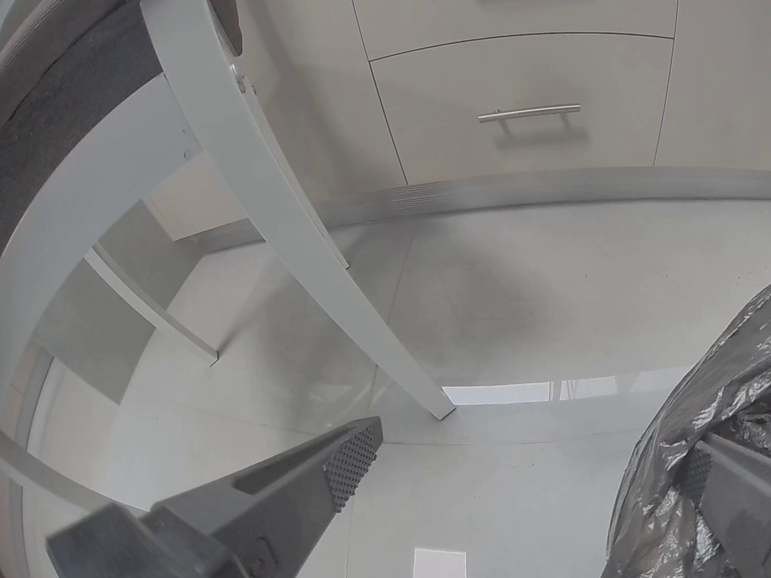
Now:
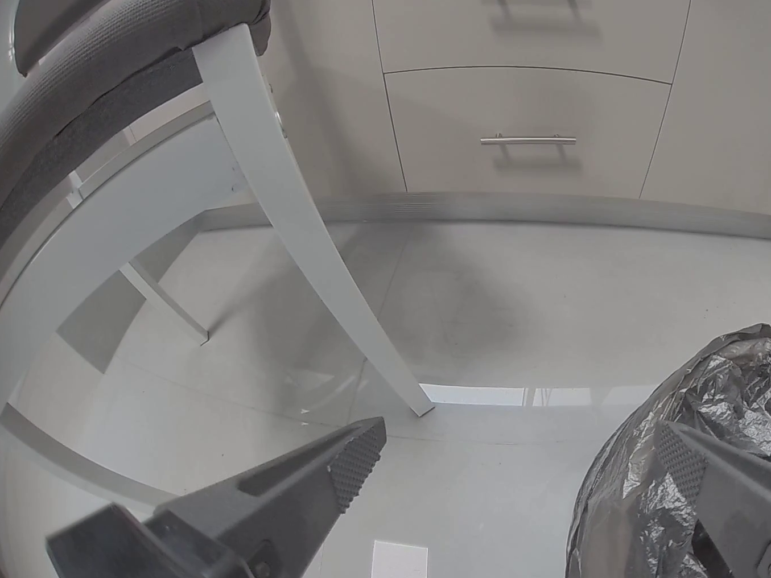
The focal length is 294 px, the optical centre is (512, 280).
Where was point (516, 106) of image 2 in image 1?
[512, 78]
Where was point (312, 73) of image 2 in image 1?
[295, 72]
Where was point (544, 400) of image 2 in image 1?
[570, 392]
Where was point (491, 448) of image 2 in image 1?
[521, 448]
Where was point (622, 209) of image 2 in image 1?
[635, 180]
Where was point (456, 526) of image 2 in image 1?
[489, 537]
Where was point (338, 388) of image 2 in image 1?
[351, 397]
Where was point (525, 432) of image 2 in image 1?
[557, 428]
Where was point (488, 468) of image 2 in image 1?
[519, 471]
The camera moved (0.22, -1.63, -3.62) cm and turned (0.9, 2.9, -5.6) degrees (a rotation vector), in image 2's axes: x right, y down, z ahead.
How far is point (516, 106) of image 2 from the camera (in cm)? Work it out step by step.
Match in image 1: (512, 78)
Lens distortion: too large to triangulate
Depth ≈ 42.4 cm
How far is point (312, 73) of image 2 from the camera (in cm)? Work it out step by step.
Match in image 1: (295, 72)
Lens distortion: too large to triangulate
Depth ≈ 36.0 cm
